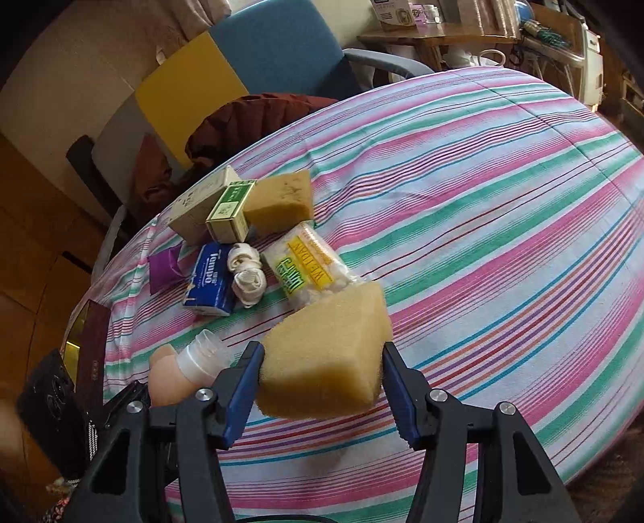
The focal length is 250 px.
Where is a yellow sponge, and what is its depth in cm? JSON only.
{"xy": [323, 360], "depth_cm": 9.0}
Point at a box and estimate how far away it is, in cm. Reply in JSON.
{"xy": [191, 209], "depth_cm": 25.2}
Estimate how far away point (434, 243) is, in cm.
16.8
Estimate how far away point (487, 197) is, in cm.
16.2
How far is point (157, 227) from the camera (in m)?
0.388
